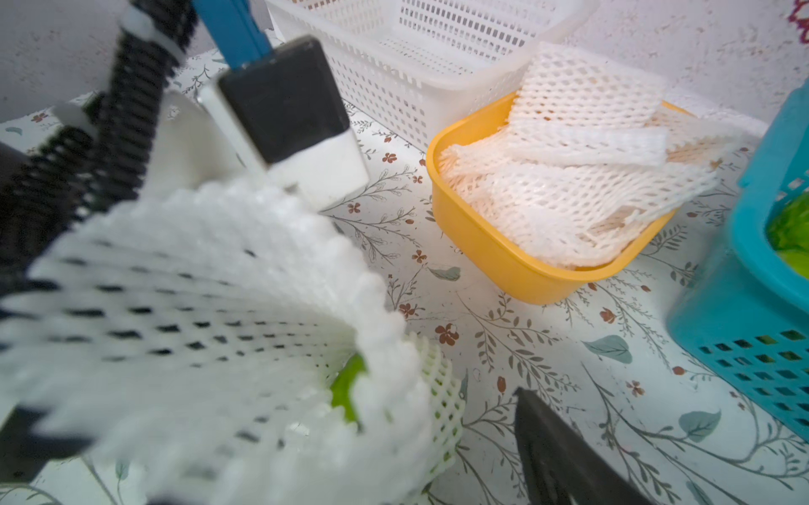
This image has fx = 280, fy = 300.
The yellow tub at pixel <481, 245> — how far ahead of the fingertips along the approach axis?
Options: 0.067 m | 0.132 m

0.132 m

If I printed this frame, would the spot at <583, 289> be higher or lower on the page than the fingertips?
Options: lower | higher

higher

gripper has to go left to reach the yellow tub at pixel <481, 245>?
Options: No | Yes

No

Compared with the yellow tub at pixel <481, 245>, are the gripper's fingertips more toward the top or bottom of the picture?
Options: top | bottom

bottom

